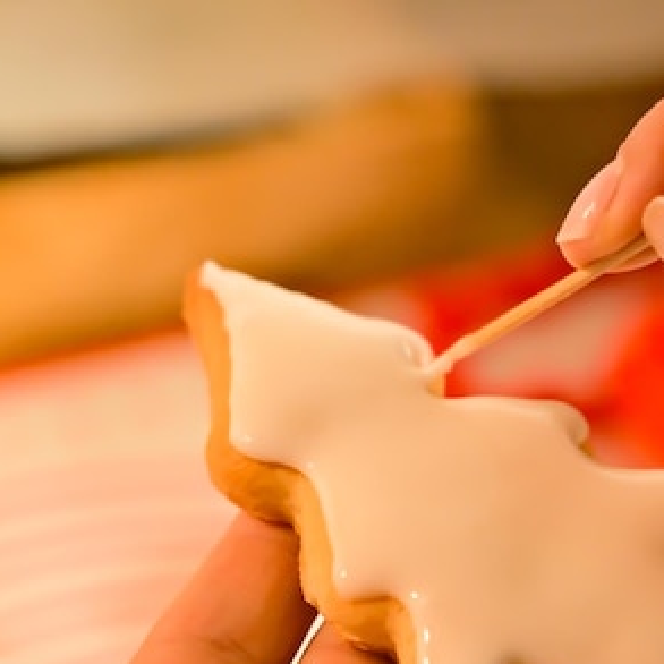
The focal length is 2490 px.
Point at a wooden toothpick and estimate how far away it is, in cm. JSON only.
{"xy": [533, 307], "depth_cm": 30.8}
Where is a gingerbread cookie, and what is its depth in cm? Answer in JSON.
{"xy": [474, 538], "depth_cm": 29.5}
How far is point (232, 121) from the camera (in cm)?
44.1
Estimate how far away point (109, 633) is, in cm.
36.3
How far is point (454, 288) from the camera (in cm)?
42.2
